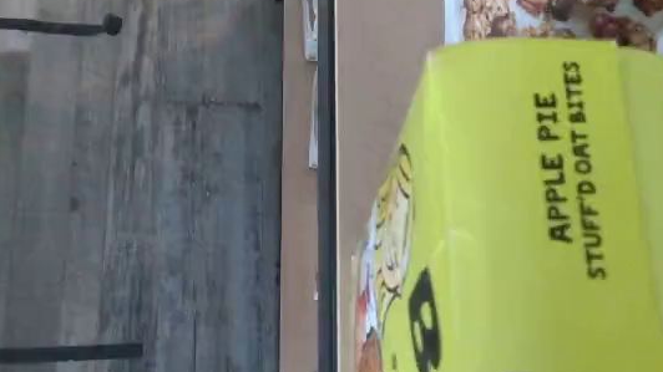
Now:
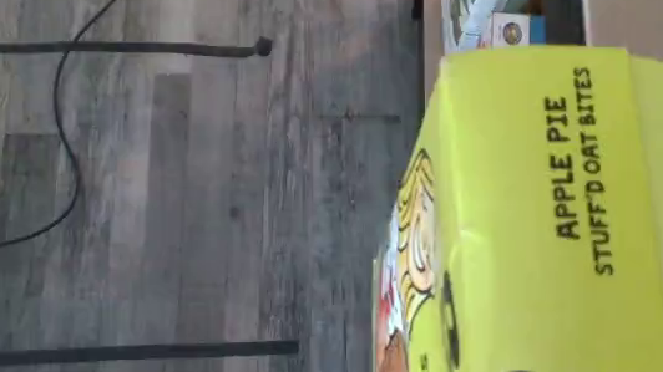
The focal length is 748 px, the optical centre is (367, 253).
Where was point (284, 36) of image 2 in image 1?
[136, 14]
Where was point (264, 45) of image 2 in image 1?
[113, 23]
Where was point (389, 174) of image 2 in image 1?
[248, 165]
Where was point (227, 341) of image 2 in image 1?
[62, 344]
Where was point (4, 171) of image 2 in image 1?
out of view
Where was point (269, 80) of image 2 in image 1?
[118, 61]
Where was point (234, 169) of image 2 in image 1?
[76, 157]
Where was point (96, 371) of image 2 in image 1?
out of view
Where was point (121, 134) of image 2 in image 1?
out of view
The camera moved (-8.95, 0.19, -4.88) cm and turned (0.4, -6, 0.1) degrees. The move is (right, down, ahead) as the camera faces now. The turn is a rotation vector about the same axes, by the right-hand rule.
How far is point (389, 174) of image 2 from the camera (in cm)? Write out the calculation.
In image 1: (248, 165)
Lens distortion: small
Corrected for the turn = (248, 165) rotated by (-0.4, 6, -0.1) degrees = (327, 171)
Parallax in x = 327 - 389 = -62 px
Pixels from centre = 327 - 367 = -40 px
Depth = (focal length * move right - pixels from centre * move ahead) / parallax = (748 * (-8.95) - (-40) * (-4.88)) / (-62) = (-6694.6 - 195.2) / (-62) = -6889.8 / (-62) = 111.1 cm
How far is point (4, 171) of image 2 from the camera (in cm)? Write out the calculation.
In image 1: out of view, so can't triangulate
Depth by eye ~ 109.8 cm
